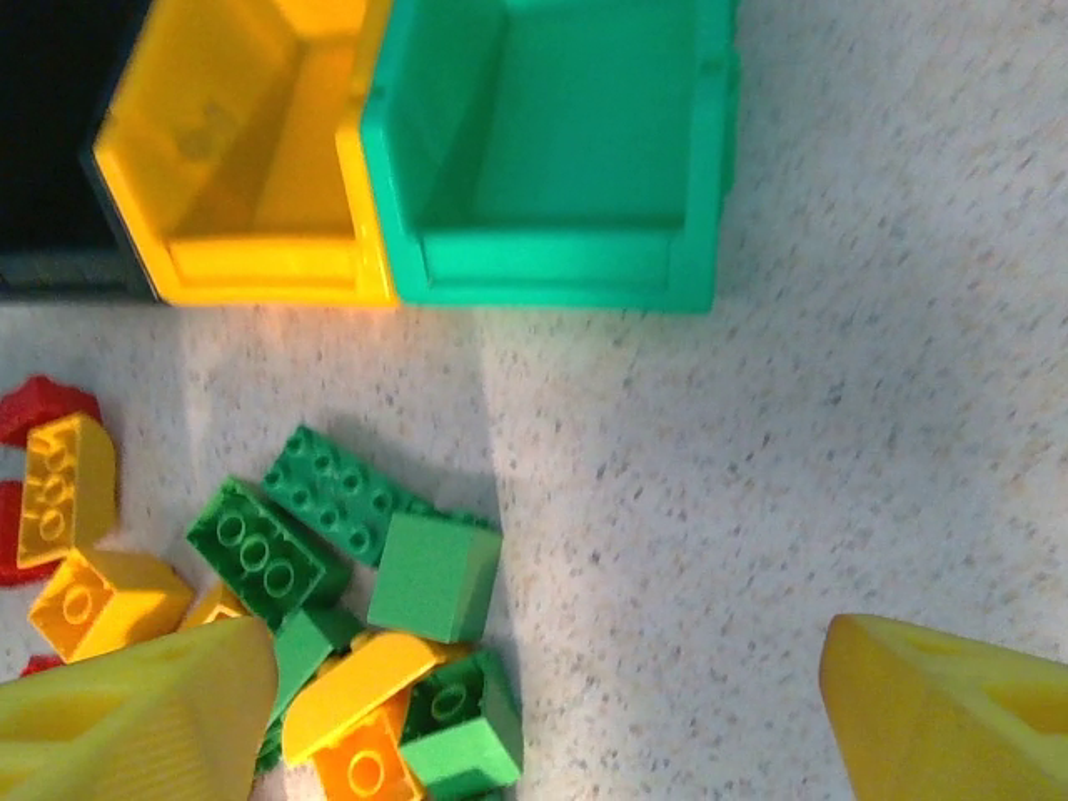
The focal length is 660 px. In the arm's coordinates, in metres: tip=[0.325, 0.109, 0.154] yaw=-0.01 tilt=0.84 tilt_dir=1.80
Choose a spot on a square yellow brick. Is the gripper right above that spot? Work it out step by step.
Square yellow brick: at (69, 491)
Where the gripper would land: (656, 644)
Error right in the picture ≈ -0.254 m
Error up in the picture ≈ 0.066 m
Picture right, in the arm's axes = (cos(yaw), sin(yaw)) = (cos(-0.01), sin(-0.01)) = (1.000, -0.010)
Picture up, in the arm's axes = (-sin(yaw), cos(yaw)) = (0.010, 1.000)
Move = error right × picture right + error up × picture up = -0.254 × (1.000, -0.010) + 0.066 × (0.010, 1.000) = (-0.253, 0.069) m
New position = tip + move = (0.325, 0.109) + (-0.253, 0.069) = (0.072, 0.178) m
Distance to move = √((-0.253)² + 0.069²) = 0.262 m
Lined up (within 0.02 m)? 0.262 ≥ 0.02, so no
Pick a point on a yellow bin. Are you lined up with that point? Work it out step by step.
Yellow bin: at (217, 146)
Where the gripper would land: (656, 644)
Error right in the picture ≈ -0.184 m
Error up in the picture ≈ 0.222 m
Picture right, in the arm's axes = (cos(yaw), sin(yaw)) = (cos(-0.01), sin(-0.01)) = (1.000, -0.010)
Picture up, in the arm's axes = (-sin(yaw), cos(yaw)) = (0.010, 1.000)
Move = error right × picture right + error up × picture up = -0.184 × (1.000, -0.010) + 0.222 × (0.010, 1.000) = (-0.182, 0.224) m
New position = tip + move = (0.325, 0.109) + (-0.182, 0.224) = (0.143, 0.333) m
Distance to move = √((-0.182)² + 0.224²) = 0.289 m
Lined up (within 0.02 m)? 0.289 ≥ 0.02, so no
